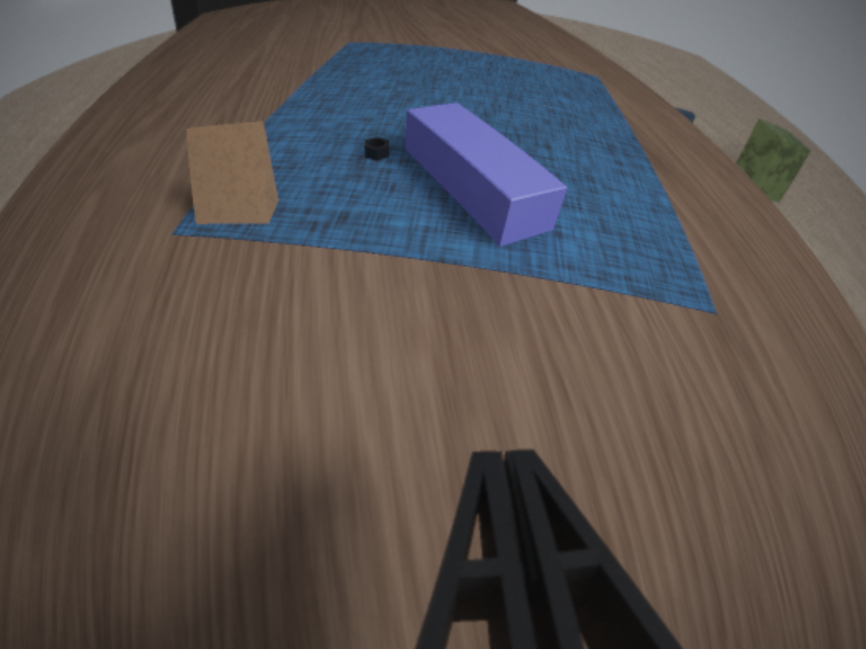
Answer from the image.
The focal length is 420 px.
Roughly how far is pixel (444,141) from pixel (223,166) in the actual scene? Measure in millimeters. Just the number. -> 121
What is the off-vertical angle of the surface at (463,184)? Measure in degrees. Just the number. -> 0
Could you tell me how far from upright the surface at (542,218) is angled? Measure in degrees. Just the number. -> 0
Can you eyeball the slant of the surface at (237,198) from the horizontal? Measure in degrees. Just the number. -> 69
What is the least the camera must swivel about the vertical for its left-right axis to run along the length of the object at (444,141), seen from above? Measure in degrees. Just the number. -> 61
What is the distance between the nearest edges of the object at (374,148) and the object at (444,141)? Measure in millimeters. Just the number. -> 11
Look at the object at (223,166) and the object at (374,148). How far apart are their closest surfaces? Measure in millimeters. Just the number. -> 66
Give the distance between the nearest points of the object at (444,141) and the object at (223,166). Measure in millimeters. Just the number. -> 91
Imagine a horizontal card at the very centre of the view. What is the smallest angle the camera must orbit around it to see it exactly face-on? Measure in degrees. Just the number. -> 37
